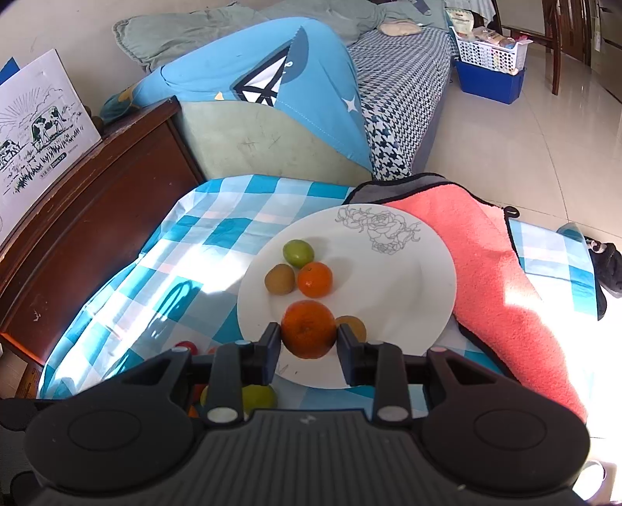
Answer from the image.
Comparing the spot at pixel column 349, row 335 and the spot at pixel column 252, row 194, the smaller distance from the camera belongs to the spot at pixel column 349, row 335.
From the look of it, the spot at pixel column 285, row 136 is 37.5 centimetres from the camera.
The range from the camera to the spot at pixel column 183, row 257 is 37.9 centimetres.
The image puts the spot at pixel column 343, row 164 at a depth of 37.4 centimetres.
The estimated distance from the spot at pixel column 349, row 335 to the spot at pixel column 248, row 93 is 35.0 centimetres.
